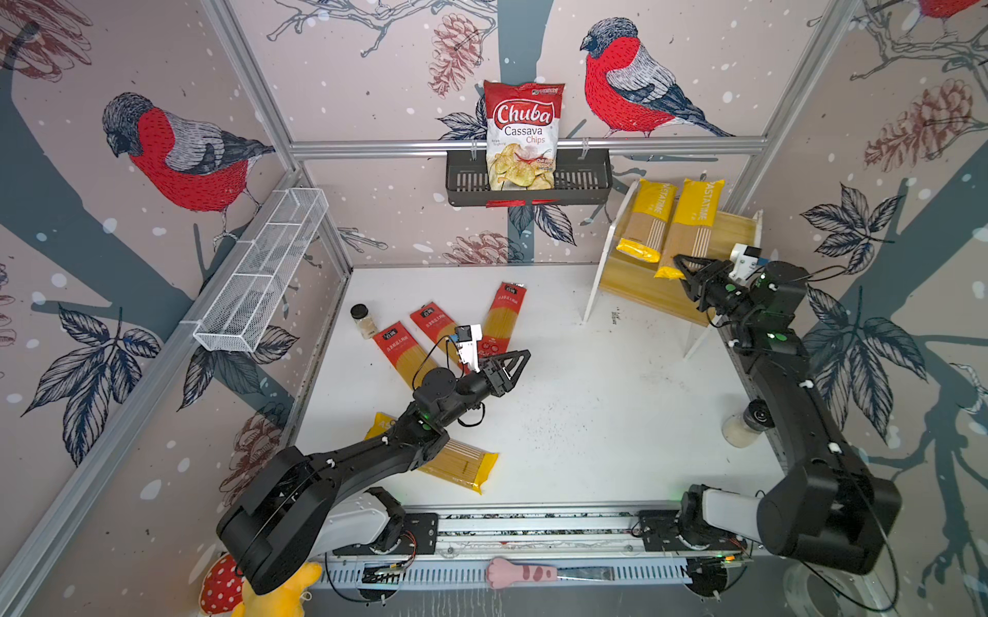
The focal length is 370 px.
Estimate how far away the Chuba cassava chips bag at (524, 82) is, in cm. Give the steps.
Opposite edges: (484, 79), (564, 84)
Real span ~ 18.3 cm
Apparent span = sqrt((564 - 484)**2 + (84 - 79)**2) = 80 px
Distance from the camera = focal length * real span / apparent span = 370 * 18.3 / 80 = 84.6 cm
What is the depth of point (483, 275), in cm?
125.8
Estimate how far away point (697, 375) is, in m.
0.98
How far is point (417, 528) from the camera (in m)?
0.75
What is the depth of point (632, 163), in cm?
101.8
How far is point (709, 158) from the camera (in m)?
1.00
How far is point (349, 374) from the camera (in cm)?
99.8
